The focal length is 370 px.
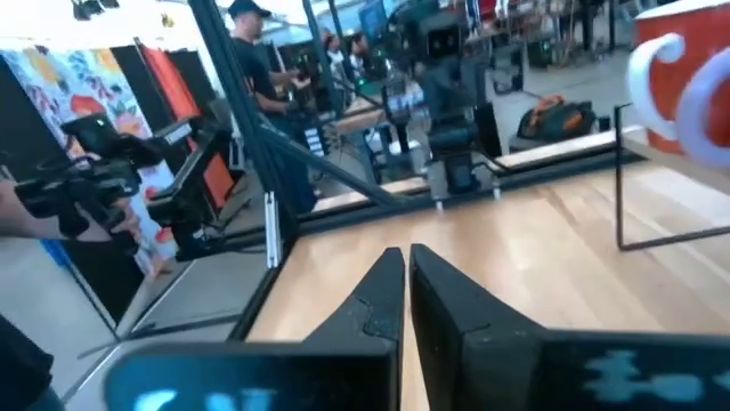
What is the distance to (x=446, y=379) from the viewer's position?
0.067 m

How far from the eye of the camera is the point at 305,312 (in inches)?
21.01

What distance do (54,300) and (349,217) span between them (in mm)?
2895

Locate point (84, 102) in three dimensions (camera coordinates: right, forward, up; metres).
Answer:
(-2.197, 2.872, 0.827)

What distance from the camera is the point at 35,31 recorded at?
9.042ft

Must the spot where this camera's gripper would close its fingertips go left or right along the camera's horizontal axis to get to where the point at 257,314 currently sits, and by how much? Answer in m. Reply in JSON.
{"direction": "left", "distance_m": 0.176}

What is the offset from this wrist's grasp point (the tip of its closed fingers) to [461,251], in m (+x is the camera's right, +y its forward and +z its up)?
(0.136, 0.454, -0.048)

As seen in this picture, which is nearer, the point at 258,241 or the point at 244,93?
the point at 244,93

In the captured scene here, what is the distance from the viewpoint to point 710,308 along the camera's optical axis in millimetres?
352

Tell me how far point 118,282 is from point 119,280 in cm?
2.9

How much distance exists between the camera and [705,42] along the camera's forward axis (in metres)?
0.267

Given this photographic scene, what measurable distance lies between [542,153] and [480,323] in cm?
84.6

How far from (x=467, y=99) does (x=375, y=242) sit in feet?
1.014

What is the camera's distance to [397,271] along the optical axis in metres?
0.090

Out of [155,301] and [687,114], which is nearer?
[687,114]

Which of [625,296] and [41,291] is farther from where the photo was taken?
[41,291]

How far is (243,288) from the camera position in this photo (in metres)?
2.388

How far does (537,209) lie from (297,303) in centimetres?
41.6

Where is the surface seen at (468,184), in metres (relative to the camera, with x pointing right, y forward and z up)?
(0.198, 0.711, 0.045)

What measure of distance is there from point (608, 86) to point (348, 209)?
363.3 centimetres

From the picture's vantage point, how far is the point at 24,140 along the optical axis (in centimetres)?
238.9

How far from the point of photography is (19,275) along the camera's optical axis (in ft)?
8.449

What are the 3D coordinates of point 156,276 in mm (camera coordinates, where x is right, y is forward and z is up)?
(-1839, 3247, -609)

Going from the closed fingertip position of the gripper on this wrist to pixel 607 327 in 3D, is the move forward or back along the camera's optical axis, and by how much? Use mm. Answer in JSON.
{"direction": "forward", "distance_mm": 256}

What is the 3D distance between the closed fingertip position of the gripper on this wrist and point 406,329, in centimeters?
2.0

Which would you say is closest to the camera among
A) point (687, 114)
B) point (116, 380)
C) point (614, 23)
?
point (116, 380)

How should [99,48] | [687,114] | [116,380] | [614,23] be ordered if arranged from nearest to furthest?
[116,380] < [687,114] < [99,48] < [614,23]
